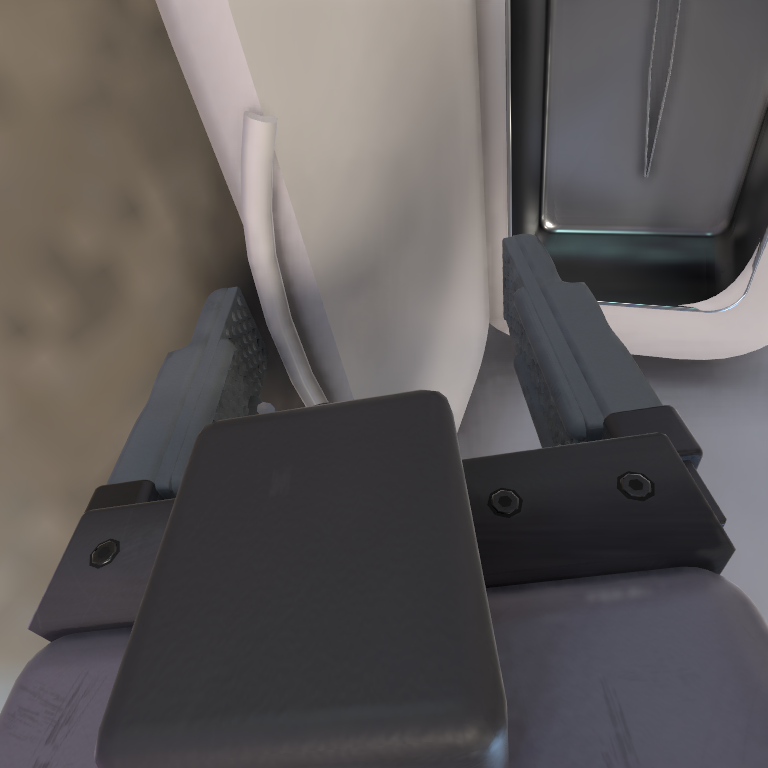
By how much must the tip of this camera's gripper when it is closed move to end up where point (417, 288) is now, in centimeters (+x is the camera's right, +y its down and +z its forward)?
(1.6, -1.1, 3.9)

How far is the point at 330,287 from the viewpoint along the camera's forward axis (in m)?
0.132

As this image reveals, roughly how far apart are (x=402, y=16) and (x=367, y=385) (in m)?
0.116

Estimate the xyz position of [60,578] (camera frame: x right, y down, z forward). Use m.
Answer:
(-0.048, 0.029, 0.073)

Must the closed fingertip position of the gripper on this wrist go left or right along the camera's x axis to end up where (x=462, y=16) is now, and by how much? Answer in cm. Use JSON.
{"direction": "right", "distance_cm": 3.6}

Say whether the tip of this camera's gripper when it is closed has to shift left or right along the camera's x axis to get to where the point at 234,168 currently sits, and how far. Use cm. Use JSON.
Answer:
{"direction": "left", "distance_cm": 3.2}

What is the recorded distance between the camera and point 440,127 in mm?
195

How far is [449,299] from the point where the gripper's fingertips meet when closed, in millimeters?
90

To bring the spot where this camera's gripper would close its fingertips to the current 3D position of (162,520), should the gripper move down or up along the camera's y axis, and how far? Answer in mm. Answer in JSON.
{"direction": "down", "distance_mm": 49}

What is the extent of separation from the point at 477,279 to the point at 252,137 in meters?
0.204

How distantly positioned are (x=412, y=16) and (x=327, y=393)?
126mm

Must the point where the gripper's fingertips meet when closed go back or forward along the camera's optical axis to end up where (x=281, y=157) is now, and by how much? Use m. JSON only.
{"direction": "back", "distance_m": 0.050}

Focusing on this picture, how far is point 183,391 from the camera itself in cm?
11.6

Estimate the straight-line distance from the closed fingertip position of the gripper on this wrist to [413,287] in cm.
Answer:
3.9

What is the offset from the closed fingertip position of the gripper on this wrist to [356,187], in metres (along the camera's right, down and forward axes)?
(-0.005, -0.029, -0.018)

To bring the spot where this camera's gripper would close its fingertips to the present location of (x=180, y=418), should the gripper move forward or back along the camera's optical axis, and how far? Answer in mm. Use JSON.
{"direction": "back", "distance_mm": 46}

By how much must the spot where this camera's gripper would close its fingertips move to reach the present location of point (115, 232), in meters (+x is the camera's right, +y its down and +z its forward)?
(-0.094, -0.027, 0.018)

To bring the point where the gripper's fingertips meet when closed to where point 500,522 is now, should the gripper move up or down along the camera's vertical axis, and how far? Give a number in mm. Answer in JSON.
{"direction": "down", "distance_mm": 46}

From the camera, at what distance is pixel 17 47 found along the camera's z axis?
0.457 ft

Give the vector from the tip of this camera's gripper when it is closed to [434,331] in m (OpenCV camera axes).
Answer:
(0.026, 0.003, 0.066)
